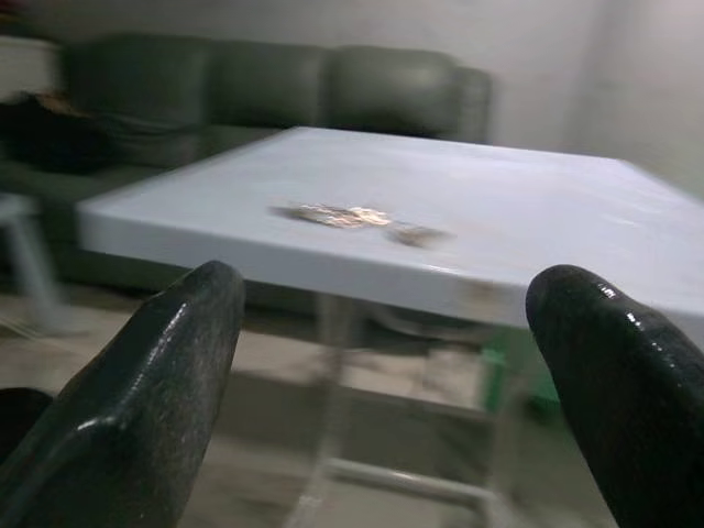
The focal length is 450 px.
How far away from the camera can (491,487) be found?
0.83 m

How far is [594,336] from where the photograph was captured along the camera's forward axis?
78 mm

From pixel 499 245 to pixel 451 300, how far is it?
8.3 centimetres

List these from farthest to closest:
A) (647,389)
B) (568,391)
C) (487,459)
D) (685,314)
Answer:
(487,459) → (685,314) → (568,391) → (647,389)

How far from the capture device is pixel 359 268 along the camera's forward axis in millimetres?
390

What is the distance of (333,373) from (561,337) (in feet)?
2.62

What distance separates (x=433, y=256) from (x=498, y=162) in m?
0.51

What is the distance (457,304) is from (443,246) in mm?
56

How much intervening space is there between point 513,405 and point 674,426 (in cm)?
86.4

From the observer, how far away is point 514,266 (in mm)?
384

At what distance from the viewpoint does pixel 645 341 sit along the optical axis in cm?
6.8

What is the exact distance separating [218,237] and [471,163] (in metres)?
0.53

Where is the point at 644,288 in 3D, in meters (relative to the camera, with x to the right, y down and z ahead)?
(0.234, 0.024, 0.362)

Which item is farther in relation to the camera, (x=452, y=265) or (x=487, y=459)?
(x=487, y=459)

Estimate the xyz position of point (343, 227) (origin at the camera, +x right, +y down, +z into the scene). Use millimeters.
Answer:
(-7, -30, 442)

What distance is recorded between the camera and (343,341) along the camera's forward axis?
86.3cm

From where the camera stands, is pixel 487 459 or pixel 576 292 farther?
pixel 487 459

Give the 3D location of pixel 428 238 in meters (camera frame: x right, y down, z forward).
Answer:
(0.073, -0.019, 0.429)

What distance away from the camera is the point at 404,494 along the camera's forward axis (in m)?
0.95

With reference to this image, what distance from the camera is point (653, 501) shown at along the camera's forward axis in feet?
0.21

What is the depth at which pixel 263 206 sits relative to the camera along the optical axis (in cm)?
48.8

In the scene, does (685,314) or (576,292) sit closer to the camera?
(576,292)

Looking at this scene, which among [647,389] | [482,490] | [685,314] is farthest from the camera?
[482,490]
